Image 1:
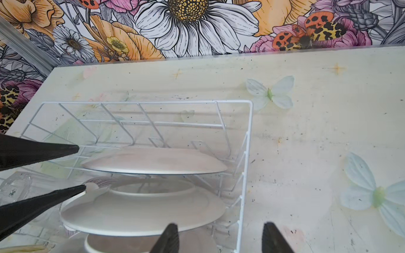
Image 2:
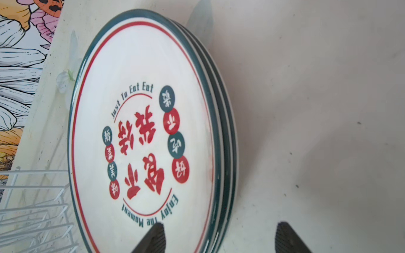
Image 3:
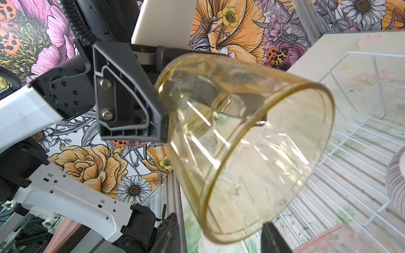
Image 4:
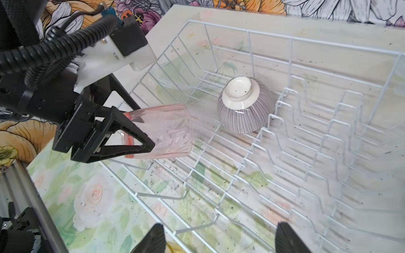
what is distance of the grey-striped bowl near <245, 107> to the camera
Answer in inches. 13.2in
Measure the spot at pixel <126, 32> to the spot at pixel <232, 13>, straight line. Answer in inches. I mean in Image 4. 19.2in
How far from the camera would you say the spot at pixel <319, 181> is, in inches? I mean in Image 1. 11.8in
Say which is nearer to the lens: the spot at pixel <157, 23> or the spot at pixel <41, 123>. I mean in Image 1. the spot at pixel <157, 23>
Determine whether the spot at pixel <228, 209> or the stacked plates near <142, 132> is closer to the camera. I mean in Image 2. the spot at pixel <228, 209>
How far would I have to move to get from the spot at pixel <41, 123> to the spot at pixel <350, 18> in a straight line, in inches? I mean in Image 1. 32.7in
